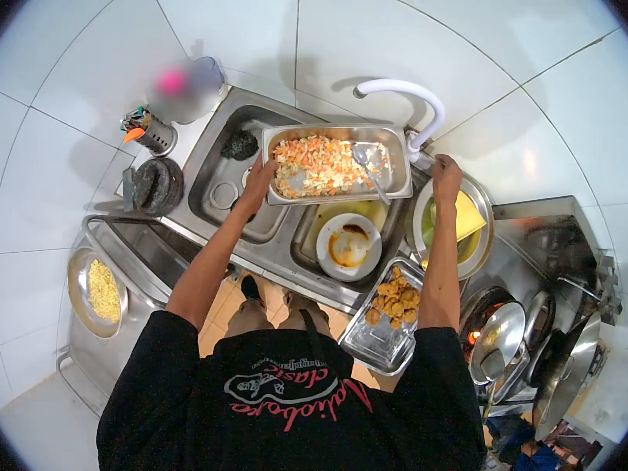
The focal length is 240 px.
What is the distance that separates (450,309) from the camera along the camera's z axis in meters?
0.338

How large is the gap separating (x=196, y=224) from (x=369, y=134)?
563mm

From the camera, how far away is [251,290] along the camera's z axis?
4.526 ft

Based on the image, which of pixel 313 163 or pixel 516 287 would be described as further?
pixel 516 287

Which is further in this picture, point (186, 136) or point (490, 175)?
point (186, 136)

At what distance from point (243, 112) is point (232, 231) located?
588mm

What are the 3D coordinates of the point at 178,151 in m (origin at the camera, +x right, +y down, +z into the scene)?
(-0.443, -0.274, 0.666)

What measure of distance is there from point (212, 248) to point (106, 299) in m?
0.596

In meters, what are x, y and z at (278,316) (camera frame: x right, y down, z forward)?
(-0.211, 0.484, 1.386)

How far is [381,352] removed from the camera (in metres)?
0.713

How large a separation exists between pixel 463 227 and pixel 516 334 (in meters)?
0.568

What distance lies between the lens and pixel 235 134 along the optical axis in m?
0.774

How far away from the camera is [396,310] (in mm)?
686

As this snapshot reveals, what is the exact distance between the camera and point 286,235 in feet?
2.341

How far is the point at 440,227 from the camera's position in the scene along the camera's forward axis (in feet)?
1.344

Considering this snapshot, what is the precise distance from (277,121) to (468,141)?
25.72 inches

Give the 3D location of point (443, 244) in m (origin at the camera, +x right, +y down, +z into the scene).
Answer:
(0.232, 0.015, 0.389)

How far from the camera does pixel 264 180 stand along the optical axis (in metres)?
0.454

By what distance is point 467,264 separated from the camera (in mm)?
594

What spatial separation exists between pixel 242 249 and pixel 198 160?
0.320 metres
